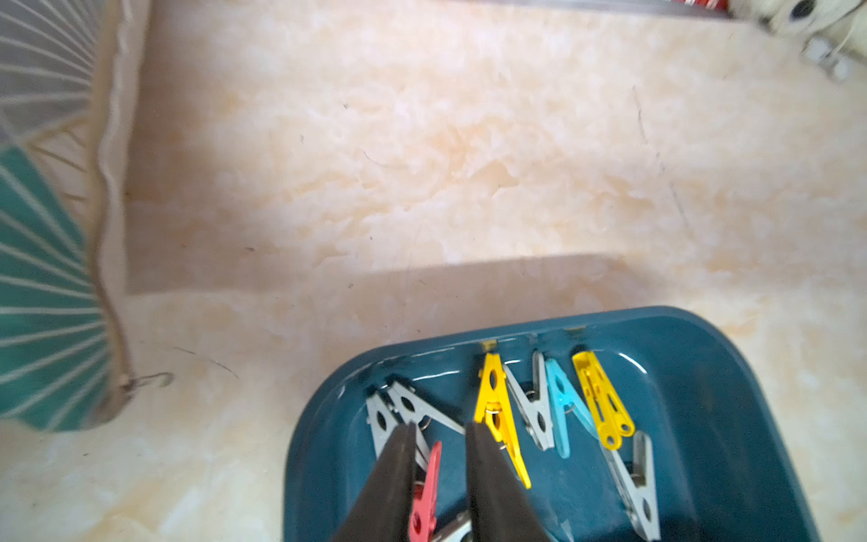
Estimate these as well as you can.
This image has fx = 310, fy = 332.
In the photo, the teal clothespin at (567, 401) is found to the right of the gripper.
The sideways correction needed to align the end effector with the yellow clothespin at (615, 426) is 11cm to the right.
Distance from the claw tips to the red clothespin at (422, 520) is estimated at 11cm.
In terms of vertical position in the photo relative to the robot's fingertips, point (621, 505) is further down.
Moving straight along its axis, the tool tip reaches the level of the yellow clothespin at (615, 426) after 7cm.
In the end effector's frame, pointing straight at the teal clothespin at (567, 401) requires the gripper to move down.
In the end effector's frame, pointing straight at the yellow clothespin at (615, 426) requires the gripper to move down.
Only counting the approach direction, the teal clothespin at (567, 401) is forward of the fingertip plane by 8cm.
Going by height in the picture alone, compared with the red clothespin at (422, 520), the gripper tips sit higher.
